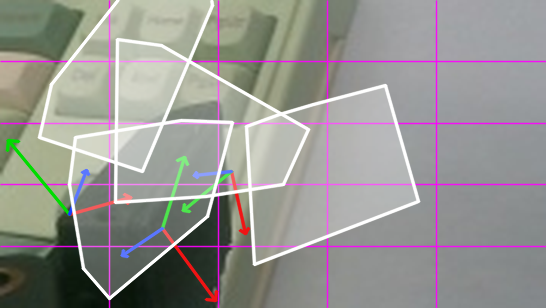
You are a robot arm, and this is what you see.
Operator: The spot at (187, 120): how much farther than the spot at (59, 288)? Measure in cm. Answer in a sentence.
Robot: The camera's distance to the spot at (187, 120) is greater than its distance to the spot at (59, 288) by 2.6cm.
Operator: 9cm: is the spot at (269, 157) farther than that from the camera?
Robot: Yes
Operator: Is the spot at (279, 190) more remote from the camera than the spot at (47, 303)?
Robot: Yes
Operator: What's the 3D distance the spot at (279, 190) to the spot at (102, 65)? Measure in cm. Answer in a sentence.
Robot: The straight-line distance between the spot at (279, 190) and the spot at (102, 65) is 6.1cm.
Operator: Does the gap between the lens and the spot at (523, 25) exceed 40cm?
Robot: No
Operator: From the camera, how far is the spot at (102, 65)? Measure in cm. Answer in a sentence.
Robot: In this image, the depth of the spot at (102, 65) is roughly 19.5cm.
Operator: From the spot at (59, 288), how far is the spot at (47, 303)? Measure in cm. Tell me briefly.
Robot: Straight-line distance, the spot at (59, 288) to the spot at (47, 303): 0.3cm.
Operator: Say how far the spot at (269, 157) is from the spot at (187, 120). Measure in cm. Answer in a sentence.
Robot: The straight-line distance between the spot at (269, 157) and the spot at (187, 120) is 7.8cm.
